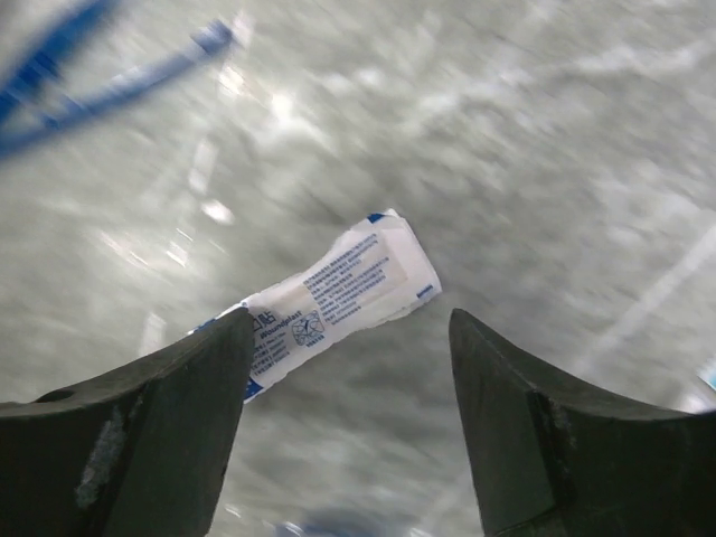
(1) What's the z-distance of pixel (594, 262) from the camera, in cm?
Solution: 16.1 cm
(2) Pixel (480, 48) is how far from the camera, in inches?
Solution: 5.5 in
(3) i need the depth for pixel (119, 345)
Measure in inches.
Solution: 6.0 in
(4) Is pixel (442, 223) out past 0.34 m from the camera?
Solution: no
